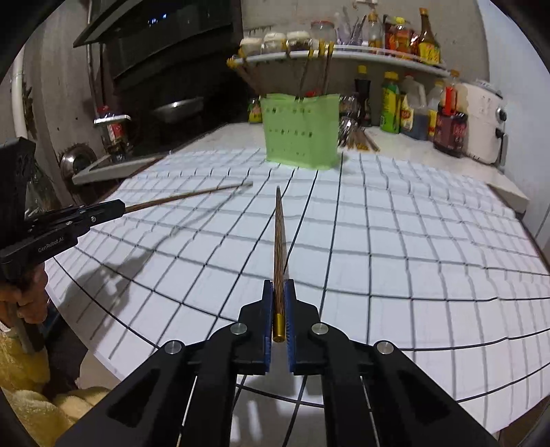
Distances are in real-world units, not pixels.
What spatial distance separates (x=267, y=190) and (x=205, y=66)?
0.830 metres

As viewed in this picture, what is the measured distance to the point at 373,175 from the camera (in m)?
0.324

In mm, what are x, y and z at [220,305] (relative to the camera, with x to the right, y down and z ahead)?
(-48, 58, 166)

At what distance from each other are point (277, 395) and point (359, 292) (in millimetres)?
105

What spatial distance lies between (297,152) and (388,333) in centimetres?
32.5

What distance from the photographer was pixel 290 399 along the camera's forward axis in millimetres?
105

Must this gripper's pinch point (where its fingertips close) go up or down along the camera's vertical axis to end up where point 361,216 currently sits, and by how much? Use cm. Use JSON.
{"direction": "up", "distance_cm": 5.9}

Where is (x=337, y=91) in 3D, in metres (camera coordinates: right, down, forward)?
(0.229, -0.552, 0.658)

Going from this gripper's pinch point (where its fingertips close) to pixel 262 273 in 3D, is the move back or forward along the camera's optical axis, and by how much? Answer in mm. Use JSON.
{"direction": "forward", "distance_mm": 61}

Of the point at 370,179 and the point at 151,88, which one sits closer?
the point at 370,179

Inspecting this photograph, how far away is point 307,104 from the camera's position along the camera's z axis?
293 mm

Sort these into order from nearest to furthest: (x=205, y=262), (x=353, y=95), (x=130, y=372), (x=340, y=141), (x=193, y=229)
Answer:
(x=130, y=372)
(x=205, y=262)
(x=193, y=229)
(x=340, y=141)
(x=353, y=95)

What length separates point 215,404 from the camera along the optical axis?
0.138 ft

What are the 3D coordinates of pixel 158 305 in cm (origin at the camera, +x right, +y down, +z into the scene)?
(-11.0, 6.5, 16.6)

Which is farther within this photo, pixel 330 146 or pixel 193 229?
pixel 330 146

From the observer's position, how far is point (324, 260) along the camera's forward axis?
19.6 centimetres

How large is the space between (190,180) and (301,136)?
0.723 ft

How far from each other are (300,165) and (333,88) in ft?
1.796

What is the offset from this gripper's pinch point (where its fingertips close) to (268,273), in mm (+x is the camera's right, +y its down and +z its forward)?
(-9, -2, 60)

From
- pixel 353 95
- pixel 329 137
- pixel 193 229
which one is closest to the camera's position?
pixel 193 229

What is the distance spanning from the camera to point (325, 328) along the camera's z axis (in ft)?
0.254

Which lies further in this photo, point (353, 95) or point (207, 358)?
point (353, 95)

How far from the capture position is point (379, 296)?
0.520ft

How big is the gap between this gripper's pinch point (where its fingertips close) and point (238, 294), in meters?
0.058

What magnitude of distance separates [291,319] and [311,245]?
132mm

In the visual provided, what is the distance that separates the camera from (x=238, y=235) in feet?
0.771

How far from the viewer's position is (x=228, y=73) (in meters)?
0.690
